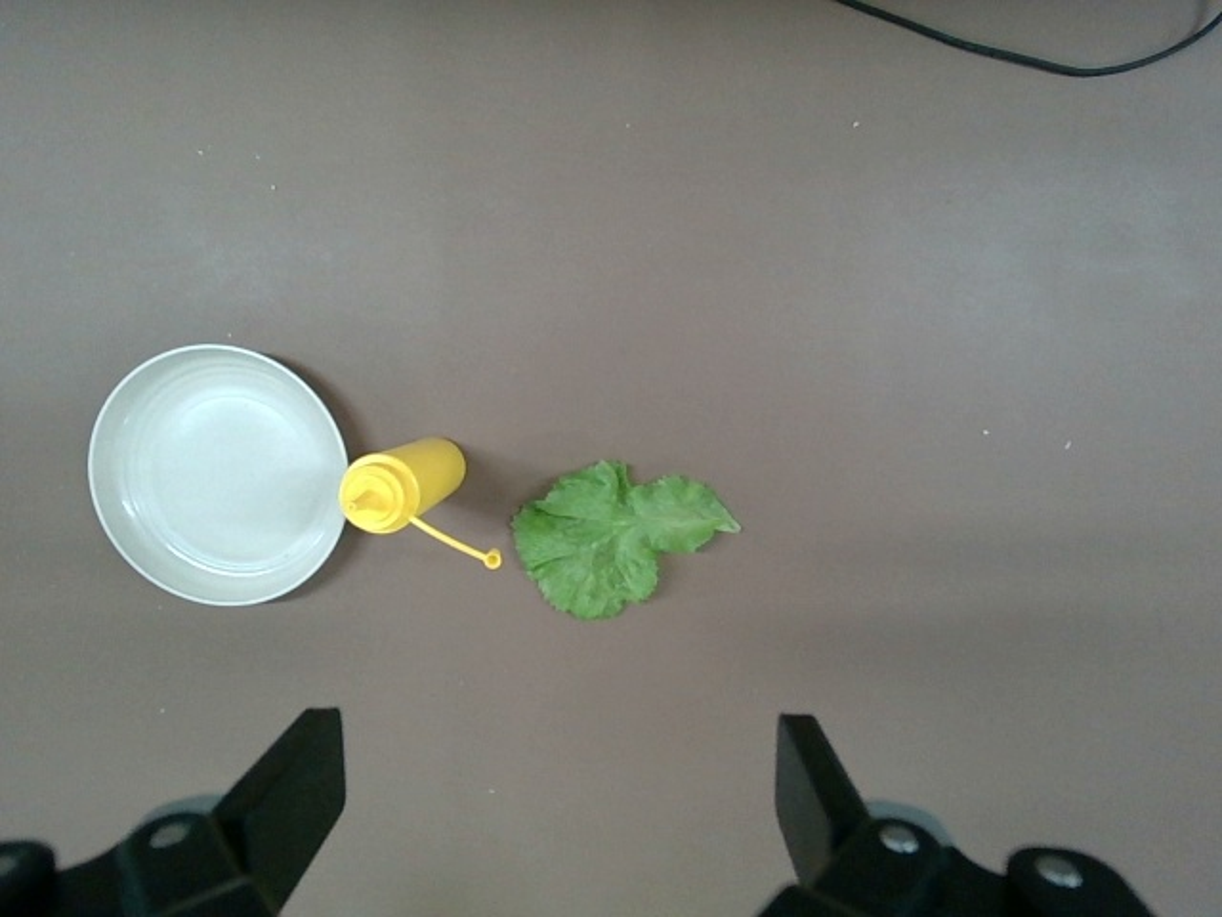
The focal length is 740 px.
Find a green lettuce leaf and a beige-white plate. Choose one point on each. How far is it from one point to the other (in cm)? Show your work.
Green lettuce leaf: pixel (615, 541), depth ~ 56.1 cm
Beige-white plate: pixel (220, 476), depth ~ 57.0 cm
Difference in the image plane ~ 31.0 cm
Depth difference = 57.0 - 56.1 = 0.9 cm
Distance = sqrt(difference in the image plane**2 + depth difference**2) = sqrt(31.0**2 + 0.9**2) = 31.0 cm
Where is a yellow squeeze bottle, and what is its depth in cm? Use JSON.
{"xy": [403, 484], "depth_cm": 42.6}
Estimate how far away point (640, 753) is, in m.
0.60
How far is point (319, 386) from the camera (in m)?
0.56
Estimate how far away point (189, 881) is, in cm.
9.5
